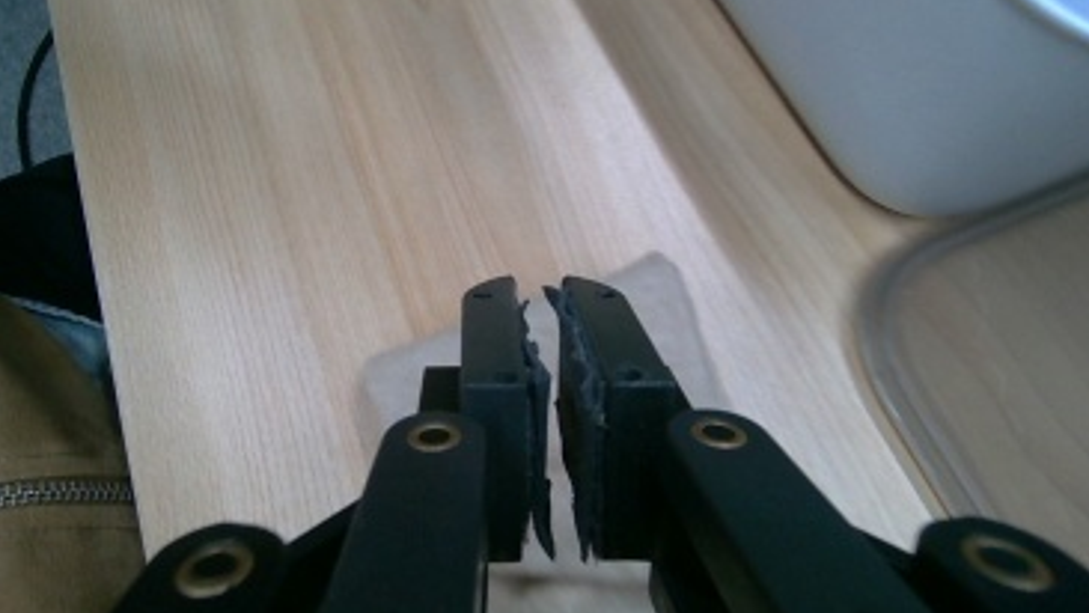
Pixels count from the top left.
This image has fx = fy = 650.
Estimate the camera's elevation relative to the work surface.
7 in.

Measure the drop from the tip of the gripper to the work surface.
3 in.

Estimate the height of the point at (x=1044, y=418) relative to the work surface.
0 in.

